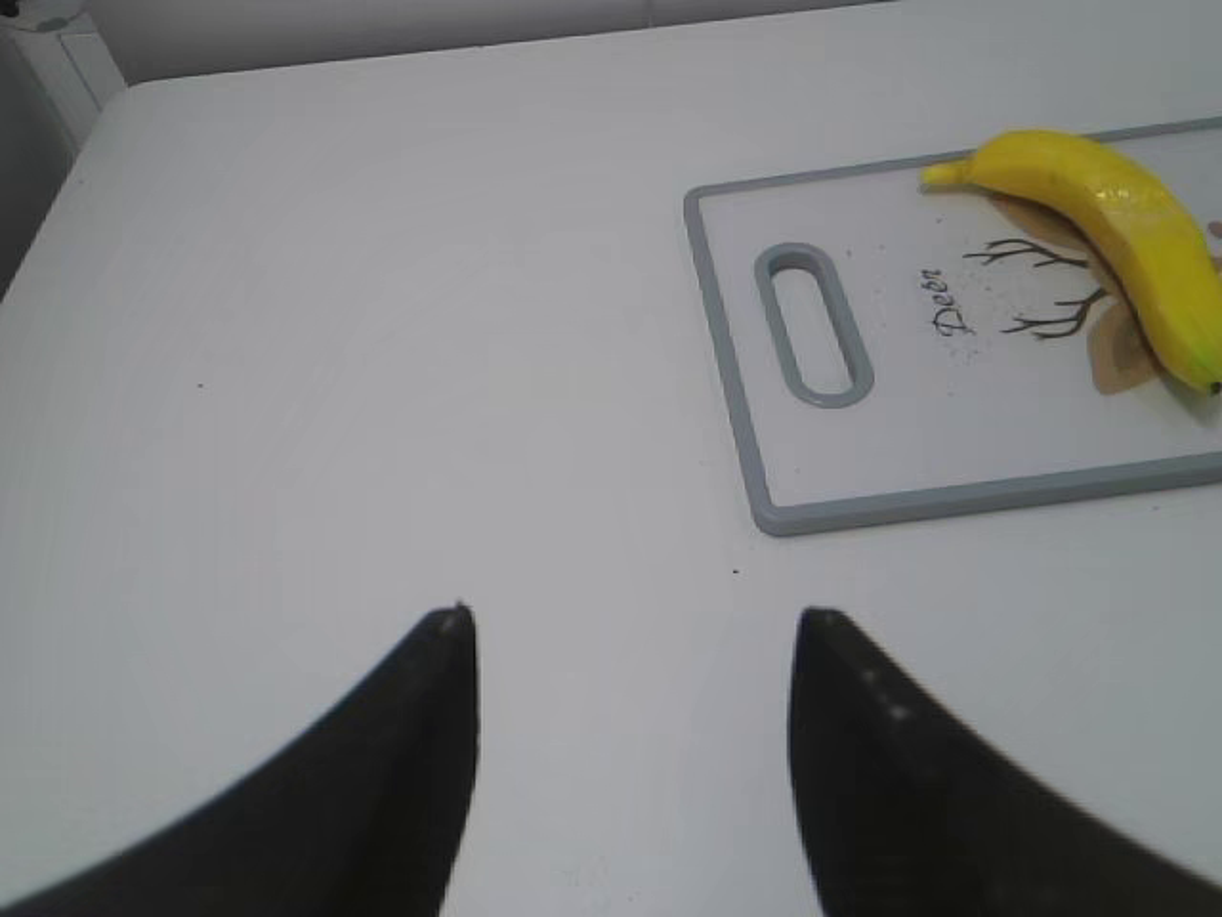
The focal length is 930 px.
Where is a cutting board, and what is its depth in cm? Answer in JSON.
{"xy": [913, 373], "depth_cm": 42.9}
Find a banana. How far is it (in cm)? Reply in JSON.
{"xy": [1152, 243], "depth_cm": 42.4}
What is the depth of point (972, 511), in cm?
38.8
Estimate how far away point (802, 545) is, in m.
0.386
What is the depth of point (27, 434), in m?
0.463
